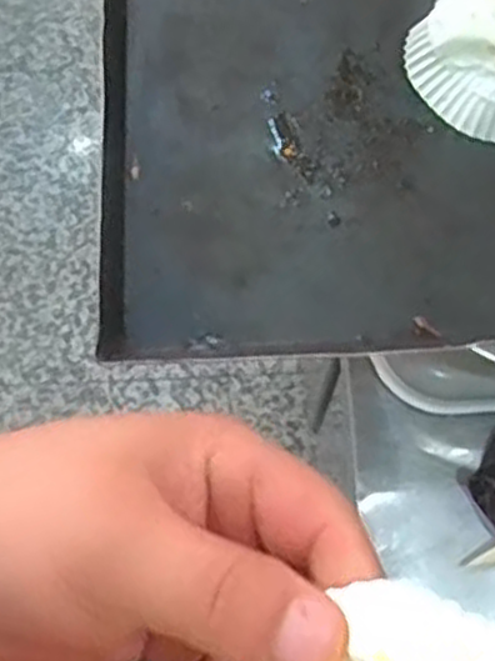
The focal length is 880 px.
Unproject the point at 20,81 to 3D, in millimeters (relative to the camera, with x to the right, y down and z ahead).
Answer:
(-444, -486, 1684)

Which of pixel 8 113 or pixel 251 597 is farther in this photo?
pixel 8 113

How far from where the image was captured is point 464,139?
44.7 cm

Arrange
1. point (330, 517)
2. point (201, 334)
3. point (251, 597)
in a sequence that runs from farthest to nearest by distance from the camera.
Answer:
point (201, 334), point (330, 517), point (251, 597)

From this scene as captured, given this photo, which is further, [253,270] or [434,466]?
[434,466]

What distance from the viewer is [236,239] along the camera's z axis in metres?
0.43

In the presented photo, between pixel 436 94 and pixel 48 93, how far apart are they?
1.35m

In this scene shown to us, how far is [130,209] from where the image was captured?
16.79 inches

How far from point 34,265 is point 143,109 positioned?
114.9cm

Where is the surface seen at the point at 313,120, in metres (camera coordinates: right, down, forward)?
(0.034, -0.110, 0.449)

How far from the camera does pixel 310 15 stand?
471mm

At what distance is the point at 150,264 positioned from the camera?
0.42 metres

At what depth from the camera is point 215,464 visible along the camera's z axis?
0.26 m

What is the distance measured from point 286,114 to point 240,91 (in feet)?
0.09

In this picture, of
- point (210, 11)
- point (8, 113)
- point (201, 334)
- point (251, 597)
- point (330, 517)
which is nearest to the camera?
point (251, 597)

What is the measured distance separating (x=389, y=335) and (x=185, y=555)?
20.9 cm

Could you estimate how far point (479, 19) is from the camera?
0.43 metres

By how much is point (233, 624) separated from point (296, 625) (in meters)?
0.01

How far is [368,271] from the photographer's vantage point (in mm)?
420

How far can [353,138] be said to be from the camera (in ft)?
1.47

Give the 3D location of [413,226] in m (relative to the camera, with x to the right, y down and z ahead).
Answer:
(0.081, -0.051, 0.426)

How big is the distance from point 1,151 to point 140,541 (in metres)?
1.51

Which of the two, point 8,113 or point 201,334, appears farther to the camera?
point 8,113
